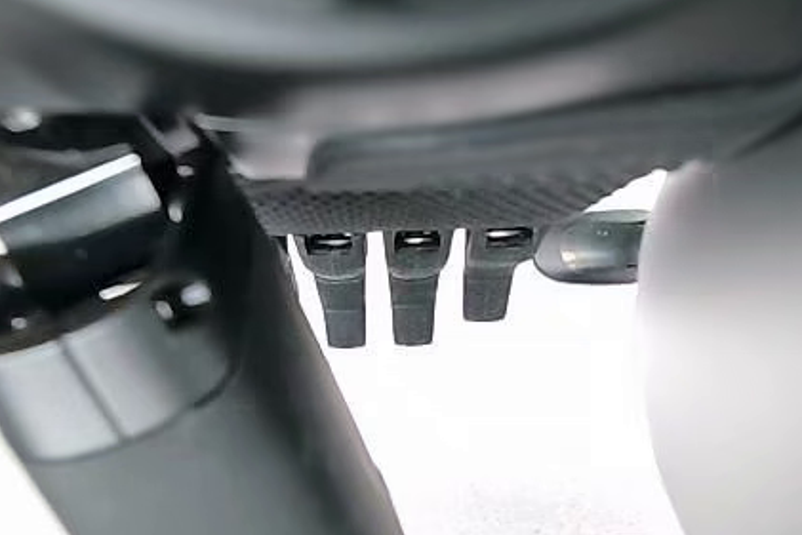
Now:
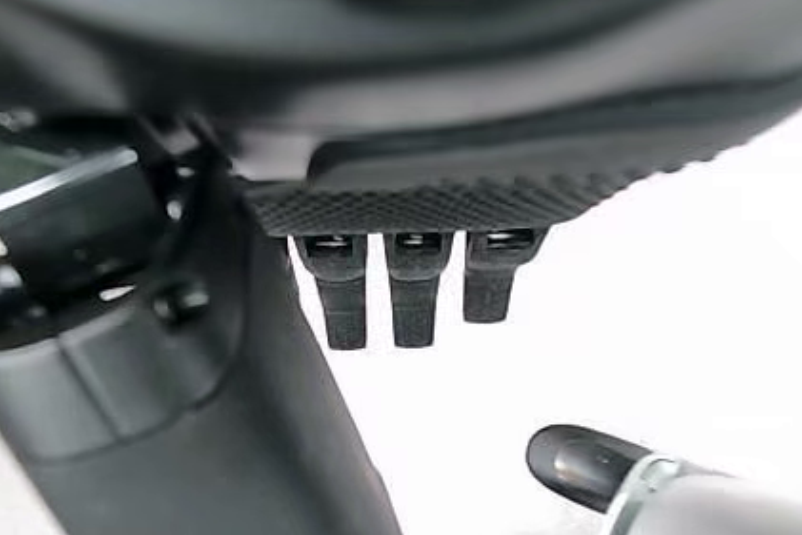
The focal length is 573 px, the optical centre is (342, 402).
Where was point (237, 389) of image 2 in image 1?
on the gripper
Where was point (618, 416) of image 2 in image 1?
hidden
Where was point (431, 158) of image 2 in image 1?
on the gripper
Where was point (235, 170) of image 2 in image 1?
on the gripper
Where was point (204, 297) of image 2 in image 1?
on the gripper
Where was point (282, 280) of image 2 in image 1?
on the gripper
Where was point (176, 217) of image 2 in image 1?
on the gripper
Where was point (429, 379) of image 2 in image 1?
hidden
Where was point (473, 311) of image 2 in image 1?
on the gripper
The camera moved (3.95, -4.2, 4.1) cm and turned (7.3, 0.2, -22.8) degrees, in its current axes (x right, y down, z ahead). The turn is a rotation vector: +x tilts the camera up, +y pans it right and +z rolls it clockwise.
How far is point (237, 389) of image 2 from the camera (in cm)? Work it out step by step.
Same point in image 1: it moves with the camera, so can't triangulate
Depth by eye ≈ 5.6 cm
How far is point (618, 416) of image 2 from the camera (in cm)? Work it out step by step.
Same point in image 1: hidden, so can't triangulate
Depth by eye ≈ 50.1 cm
